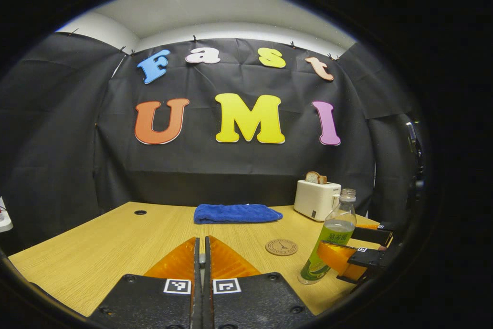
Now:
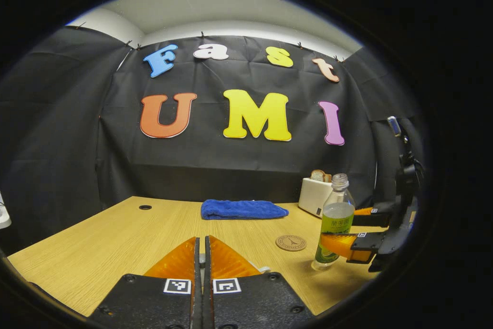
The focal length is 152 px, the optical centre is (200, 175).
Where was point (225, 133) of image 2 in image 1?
[218, 138]
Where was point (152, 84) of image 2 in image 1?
[146, 91]
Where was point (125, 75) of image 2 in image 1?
[120, 82]
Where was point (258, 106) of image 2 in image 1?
[250, 109]
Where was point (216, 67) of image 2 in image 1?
[208, 71]
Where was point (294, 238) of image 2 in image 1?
[285, 242]
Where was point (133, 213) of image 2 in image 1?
[129, 218]
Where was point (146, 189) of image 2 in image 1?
[141, 195]
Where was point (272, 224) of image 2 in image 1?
[265, 228]
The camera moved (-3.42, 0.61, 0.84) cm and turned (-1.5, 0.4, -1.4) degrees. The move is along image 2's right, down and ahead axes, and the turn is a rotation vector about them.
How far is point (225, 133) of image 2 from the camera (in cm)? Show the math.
Match in image 1: (218, 138)
Lens distortion: too large to triangulate
Depth ≈ 65.4 cm
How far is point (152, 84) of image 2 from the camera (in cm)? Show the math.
Match in image 1: (146, 91)
Lens distortion: too large to triangulate
Depth ≈ 69.5 cm
